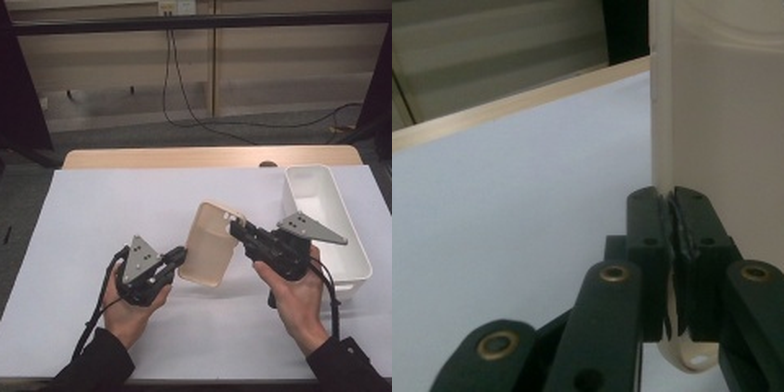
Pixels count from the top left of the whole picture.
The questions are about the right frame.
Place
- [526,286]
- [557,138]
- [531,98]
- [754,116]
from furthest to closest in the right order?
[531,98]
[557,138]
[526,286]
[754,116]

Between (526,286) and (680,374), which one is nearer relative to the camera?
(680,374)

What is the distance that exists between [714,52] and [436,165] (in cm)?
27.7

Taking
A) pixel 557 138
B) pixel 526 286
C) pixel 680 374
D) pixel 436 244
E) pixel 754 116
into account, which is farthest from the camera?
pixel 557 138

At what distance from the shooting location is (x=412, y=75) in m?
1.356

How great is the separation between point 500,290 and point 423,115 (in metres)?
1.403

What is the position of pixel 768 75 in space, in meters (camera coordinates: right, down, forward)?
(0.063, -0.042, 0.116)

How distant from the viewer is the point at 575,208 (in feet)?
0.871

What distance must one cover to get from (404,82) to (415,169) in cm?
120.2

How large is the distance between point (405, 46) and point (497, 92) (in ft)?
1.217

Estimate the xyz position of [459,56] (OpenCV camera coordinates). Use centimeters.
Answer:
(-48.4, -53.5, 142.1)

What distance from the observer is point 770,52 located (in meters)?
0.115

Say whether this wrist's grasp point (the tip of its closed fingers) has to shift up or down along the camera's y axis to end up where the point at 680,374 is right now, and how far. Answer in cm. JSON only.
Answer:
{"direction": "down", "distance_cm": 7.7}

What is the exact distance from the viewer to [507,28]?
4.845 feet

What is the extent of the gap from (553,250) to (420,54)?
1.356 meters

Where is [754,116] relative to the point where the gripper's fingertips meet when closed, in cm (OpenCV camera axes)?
(3.5, -3.6, 0.7)

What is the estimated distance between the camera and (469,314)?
20.4 cm

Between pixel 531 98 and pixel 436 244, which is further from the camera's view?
pixel 531 98

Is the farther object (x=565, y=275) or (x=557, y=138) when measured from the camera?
(x=557, y=138)

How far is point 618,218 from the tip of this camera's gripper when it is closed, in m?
0.142

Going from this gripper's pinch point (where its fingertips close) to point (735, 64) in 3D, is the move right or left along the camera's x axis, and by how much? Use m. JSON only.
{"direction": "right", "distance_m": 0.027}

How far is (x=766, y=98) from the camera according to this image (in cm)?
11.8

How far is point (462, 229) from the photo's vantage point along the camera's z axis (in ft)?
0.853

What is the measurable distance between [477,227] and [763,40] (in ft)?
0.698

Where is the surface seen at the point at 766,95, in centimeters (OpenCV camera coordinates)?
(6.3, -3.5, 11.7)

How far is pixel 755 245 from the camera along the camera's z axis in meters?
0.132

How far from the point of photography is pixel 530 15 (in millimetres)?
1511
